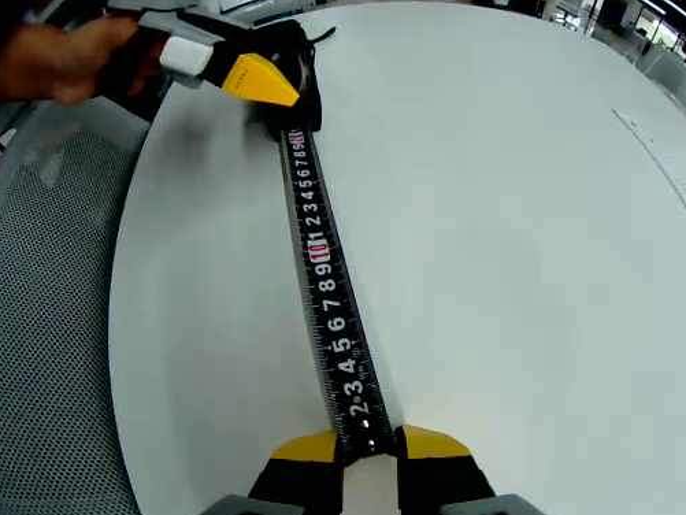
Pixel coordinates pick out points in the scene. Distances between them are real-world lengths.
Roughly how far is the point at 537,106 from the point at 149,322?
381 millimetres

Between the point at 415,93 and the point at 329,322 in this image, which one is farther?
the point at 415,93

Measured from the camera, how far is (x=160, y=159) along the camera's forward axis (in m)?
0.237

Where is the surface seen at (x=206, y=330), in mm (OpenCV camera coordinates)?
(-80, 40, 151)

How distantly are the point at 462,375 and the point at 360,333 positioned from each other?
2.17 inches

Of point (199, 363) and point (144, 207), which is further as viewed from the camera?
point (144, 207)

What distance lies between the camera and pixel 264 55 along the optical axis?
0.504 ft

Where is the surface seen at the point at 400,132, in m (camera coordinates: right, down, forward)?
(0.041, -0.096, 0.202)

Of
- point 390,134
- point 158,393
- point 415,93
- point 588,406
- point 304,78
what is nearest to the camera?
point 588,406

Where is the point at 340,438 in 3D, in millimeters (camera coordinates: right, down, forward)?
(-2, 67, 93)

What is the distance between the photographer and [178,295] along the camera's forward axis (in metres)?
0.164

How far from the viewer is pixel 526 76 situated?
24.8 centimetres

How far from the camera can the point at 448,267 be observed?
0.150 m

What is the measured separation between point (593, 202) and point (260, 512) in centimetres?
26.5

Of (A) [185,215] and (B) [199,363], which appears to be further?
(A) [185,215]

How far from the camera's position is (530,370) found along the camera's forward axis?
0.118 meters

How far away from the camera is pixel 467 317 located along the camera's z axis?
0.448 ft

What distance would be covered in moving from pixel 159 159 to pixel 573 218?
1.183 ft

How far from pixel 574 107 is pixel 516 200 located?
208mm

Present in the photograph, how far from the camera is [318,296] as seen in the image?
0.133m

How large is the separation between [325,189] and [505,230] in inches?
4.36

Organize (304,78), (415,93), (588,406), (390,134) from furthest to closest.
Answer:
(415,93), (390,134), (304,78), (588,406)

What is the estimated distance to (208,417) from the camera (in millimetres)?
129
